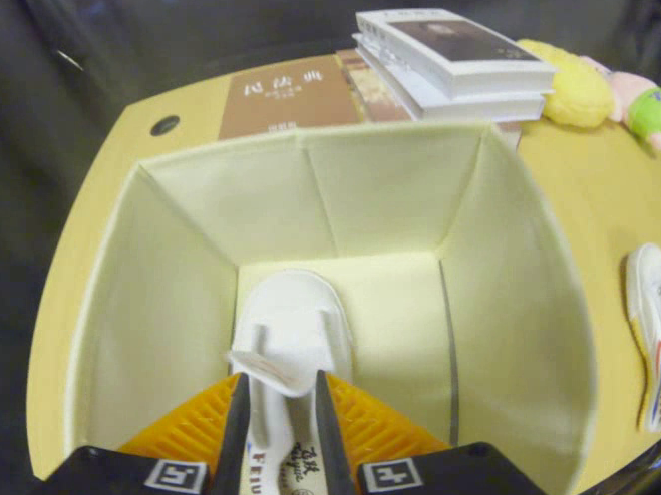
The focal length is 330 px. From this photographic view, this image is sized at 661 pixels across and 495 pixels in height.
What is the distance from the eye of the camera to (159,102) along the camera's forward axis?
540 millimetres

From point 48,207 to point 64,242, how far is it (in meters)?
0.224

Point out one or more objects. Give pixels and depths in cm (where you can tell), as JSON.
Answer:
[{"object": "open cream fabric storage box", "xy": [142, 282], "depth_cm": 15.7}, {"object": "brown book", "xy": [289, 104], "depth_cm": 38.4}, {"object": "white canvas shoe", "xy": [289, 333]}, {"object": "yellow table", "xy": [614, 180]}]

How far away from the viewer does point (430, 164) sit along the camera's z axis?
0.180 meters

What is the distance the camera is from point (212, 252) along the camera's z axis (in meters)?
0.245

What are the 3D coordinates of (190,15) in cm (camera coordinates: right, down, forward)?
(-28.0, -58.9, 48.9)

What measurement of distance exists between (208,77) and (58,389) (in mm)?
791

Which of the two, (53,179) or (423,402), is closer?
(423,402)

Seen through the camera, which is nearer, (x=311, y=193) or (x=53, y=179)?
(x=311, y=193)

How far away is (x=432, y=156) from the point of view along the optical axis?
6.84 inches

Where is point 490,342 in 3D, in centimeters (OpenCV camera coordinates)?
(10.1, 6.5, 17.8)

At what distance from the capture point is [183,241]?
20.5 cm

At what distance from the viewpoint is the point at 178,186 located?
7.16 inches

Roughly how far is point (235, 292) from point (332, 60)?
44.5 centimetres

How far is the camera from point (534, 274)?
0.133 metres

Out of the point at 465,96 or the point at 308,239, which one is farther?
the point at 465,96

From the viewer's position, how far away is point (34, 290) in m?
0.440

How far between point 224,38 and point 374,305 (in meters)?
0.719
